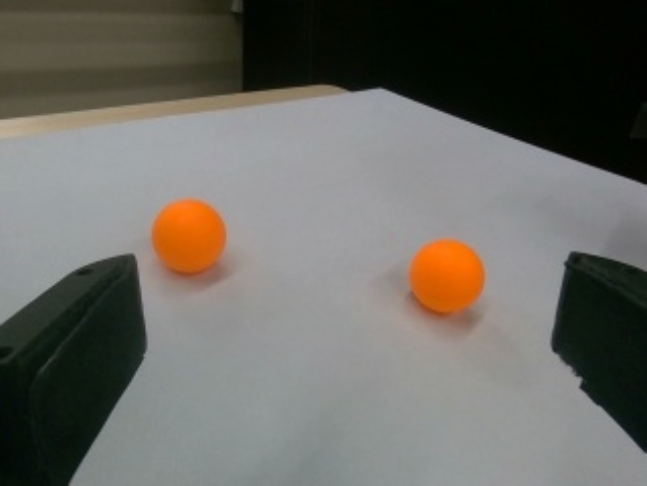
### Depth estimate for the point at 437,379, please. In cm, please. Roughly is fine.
21cm

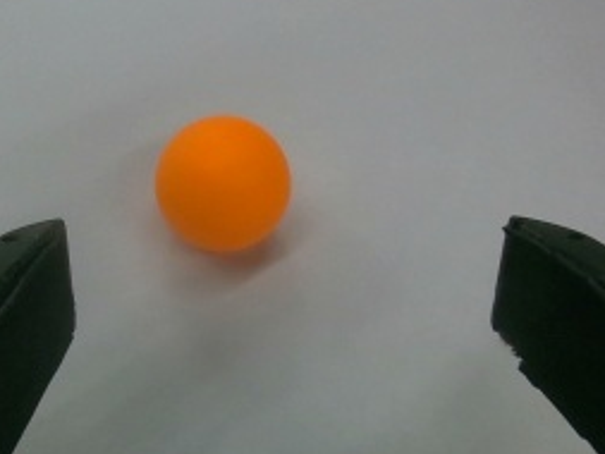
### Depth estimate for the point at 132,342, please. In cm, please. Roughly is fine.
14cm

